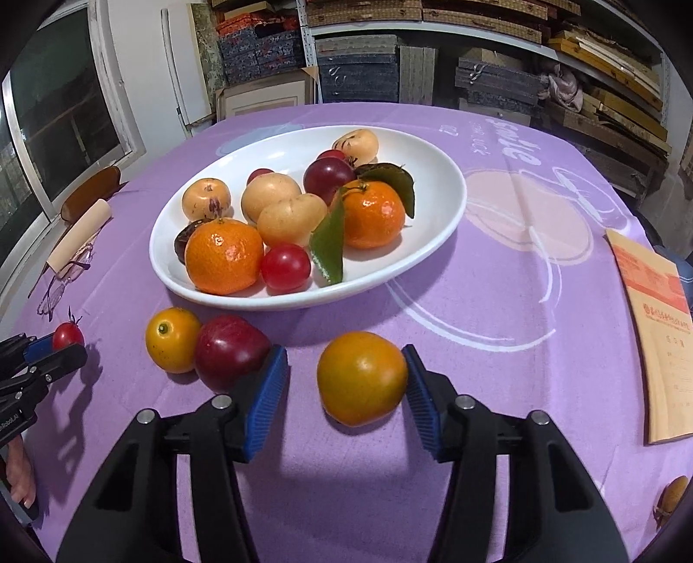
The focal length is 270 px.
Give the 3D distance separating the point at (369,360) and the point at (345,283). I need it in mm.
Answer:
36 mm
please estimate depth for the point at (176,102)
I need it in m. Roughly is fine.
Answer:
0.98 m
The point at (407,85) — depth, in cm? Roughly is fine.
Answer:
96 cm
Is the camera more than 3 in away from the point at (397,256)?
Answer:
yes
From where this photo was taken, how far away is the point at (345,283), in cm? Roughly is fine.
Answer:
11 cm
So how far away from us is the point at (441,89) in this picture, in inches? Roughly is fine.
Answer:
38 in
